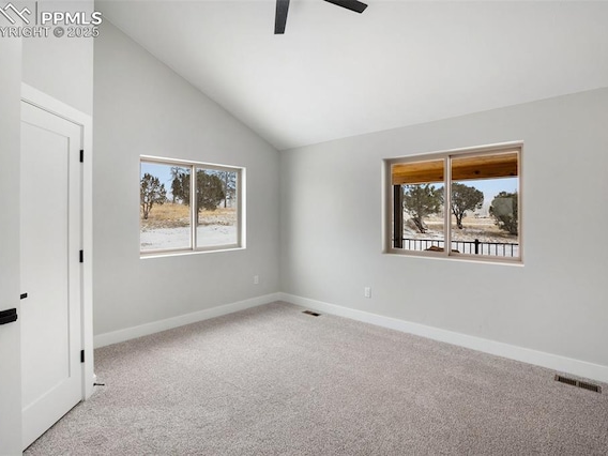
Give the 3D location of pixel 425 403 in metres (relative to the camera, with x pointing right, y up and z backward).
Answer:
(0.89, -1.27, -2.43)

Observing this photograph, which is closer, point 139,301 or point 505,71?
point 505,71

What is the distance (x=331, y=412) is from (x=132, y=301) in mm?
2571

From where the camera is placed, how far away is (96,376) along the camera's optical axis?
9.39 feet

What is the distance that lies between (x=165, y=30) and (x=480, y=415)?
4381 millimetres

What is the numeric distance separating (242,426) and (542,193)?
312 cm

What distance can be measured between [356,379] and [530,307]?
5.80ft

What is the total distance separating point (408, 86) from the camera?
131 inches

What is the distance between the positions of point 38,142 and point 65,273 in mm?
876

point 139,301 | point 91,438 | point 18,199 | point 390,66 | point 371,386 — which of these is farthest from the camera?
point 139,301

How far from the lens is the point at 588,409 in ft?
7.61

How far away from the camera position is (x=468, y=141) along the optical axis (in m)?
3.43

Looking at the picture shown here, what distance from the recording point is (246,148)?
491 cm

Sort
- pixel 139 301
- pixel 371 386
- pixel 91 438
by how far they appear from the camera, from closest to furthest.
pixel 91 438, pixel 371 386, pixel 139 301

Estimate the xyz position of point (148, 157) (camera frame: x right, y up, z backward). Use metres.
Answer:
(-1.82, 0.82, -3.97)

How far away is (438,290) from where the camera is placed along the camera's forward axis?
369cm

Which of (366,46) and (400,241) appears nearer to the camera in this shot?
(366,46)

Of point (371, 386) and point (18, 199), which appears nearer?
point (18, 199)

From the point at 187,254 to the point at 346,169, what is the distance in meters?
2.34

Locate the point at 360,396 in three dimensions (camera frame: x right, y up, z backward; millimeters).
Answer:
(426, -1270, -2529)

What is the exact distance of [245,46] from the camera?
3405 mm

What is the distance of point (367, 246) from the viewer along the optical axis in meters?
4.31

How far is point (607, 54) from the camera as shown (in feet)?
8.07
